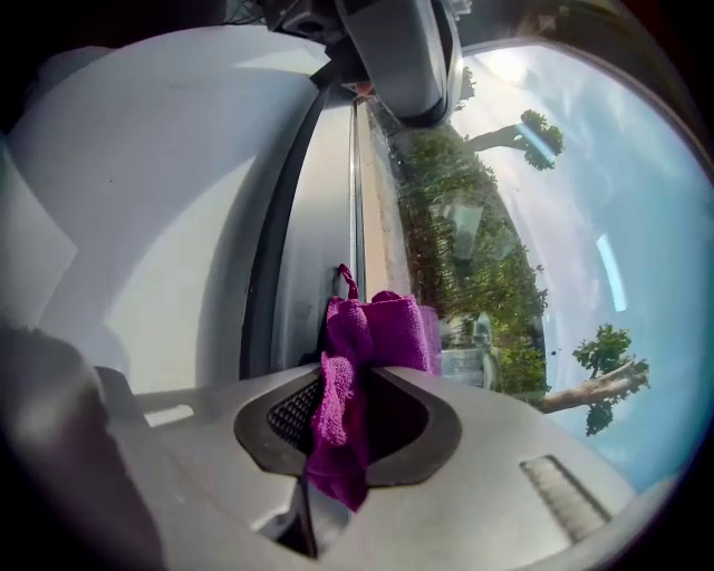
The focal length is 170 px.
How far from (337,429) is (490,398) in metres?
0.07

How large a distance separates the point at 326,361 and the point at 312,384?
1.6 cm

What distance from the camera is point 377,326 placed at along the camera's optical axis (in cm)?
10.4

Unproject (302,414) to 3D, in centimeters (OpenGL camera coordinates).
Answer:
(-2.6, -7.0, -7.3)

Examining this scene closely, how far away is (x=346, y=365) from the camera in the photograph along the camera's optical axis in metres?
0.10

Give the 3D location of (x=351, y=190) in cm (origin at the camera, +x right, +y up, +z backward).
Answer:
(-0.2, 10.7, -18.9)

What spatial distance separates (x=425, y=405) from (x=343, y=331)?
6.1 cm

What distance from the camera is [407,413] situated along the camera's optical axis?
64 mm

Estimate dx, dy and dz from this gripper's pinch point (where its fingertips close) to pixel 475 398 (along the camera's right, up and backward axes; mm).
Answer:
(57, 5, 55)

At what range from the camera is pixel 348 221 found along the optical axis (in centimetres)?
16.6

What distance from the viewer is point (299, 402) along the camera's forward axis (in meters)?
0.07

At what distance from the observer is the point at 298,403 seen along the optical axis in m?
0.07

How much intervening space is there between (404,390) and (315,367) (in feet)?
0.17

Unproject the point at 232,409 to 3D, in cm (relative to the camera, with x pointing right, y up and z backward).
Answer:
(-4.5, -4.8, -4.6)

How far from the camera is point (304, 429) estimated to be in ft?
0.24

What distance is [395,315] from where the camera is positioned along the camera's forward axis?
0.10 m

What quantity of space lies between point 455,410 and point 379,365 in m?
0.06

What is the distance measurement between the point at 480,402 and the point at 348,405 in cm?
6.6

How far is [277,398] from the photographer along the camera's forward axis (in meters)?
0.06
